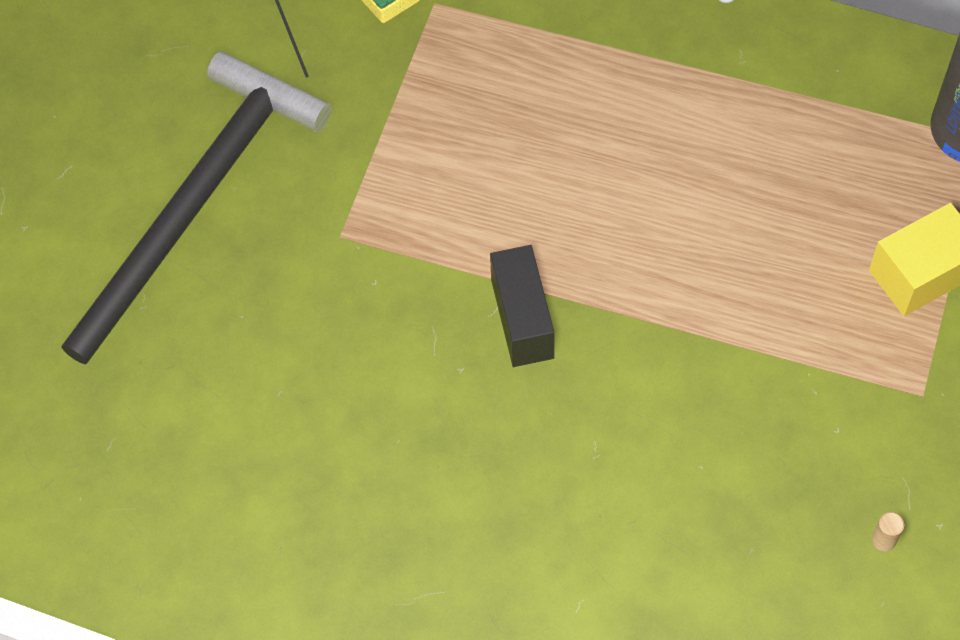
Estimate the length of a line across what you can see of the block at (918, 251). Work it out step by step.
True size: about 6.3 cm
Endpoints: (906, 227), (942, 294)
Size in pixels = sqrt((942 - 906)^2 + (294 - 227)^2) = 76 px
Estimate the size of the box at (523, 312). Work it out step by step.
True size: about 9.2 cm
Endpoints: (508, 249), (536, 362)
Size in pixels = sqrt((536 - 508)^2 + (362 - 249)^2) = 116 px
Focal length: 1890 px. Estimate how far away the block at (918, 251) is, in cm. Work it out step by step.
Distance = focal length * true size / size in pixels = 1890 * 6.3 / 76 = 156.7 cm
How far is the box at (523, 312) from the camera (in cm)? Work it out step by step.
Distance = focal length * true size / size in pixels = 1890 * 9.2 / 116 = 149.9 cm
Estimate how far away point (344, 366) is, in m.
1.521
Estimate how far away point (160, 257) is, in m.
1.552
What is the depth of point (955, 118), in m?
1.539
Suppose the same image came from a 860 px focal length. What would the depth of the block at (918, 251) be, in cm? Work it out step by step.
Distance = focal length * true size / size in pixels = 860 * 6.3 / 76 = 71.3 cm
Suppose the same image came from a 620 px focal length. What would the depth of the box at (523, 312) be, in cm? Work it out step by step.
Distance = focal length * true size / size in pixels = 620 * 9.2 / 116 = 49.2 cm
